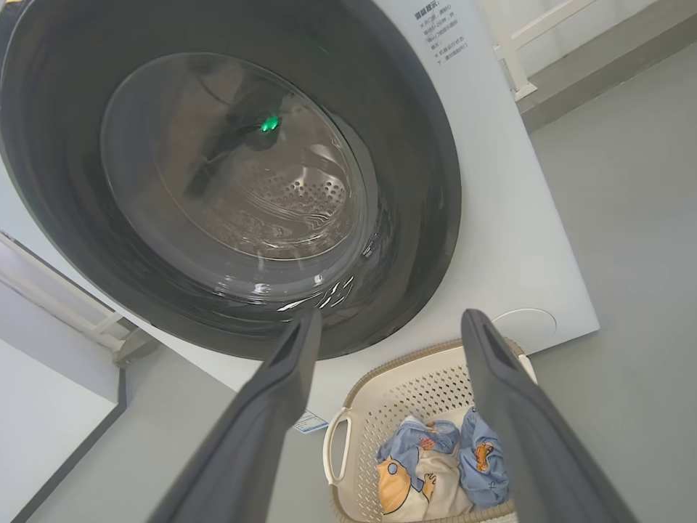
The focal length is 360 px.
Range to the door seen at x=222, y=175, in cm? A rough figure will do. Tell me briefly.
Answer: It's roughly 45 cm from the lens.
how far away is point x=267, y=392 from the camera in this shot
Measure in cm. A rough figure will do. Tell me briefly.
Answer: I'd estimate 8 cm.
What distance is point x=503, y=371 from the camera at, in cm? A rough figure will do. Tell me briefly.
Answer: Looks like 8 cm.
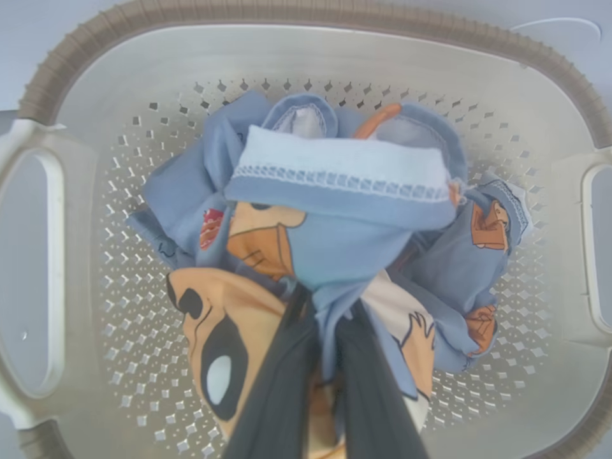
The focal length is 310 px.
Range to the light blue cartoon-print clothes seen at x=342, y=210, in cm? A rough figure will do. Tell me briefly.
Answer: It's roughly 8 cm from the lens.
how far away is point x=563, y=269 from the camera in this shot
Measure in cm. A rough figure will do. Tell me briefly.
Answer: I'd estimate 19 cm.
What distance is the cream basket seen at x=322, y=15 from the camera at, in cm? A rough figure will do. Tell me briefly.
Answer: Looks like 16 cm.
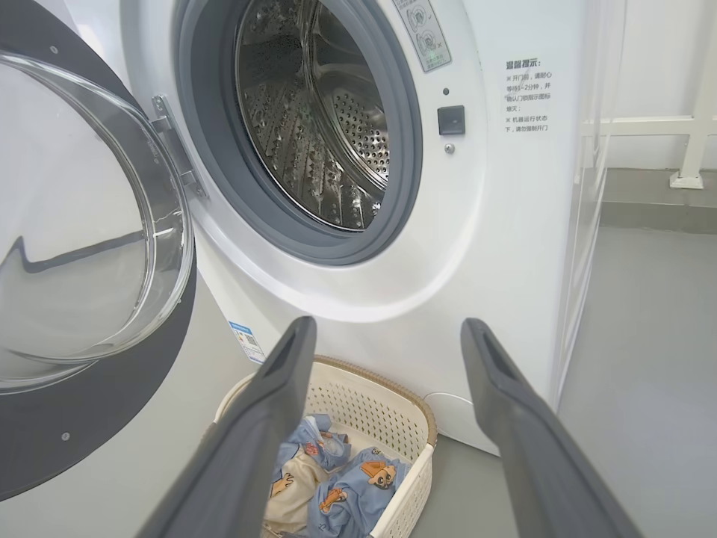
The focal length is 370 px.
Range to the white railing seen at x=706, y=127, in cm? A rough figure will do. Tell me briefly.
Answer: It's roughly 86 cm from the lens.
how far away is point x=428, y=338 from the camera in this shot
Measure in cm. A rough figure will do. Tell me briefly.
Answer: I'd estimate 43 cm.
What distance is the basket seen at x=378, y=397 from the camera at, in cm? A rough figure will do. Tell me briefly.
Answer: Looks like 53 cm.
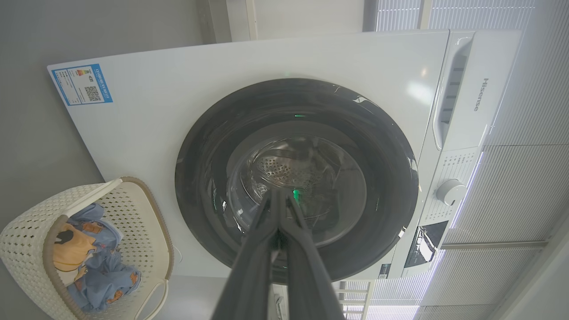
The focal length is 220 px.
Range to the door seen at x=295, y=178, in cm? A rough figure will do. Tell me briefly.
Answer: It's roughly 49 cm from the lens.
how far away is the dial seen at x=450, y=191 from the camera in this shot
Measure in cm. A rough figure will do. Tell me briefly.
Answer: I'd estimate 45 cm.
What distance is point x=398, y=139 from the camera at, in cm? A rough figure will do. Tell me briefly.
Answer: Looks like 38 cm.
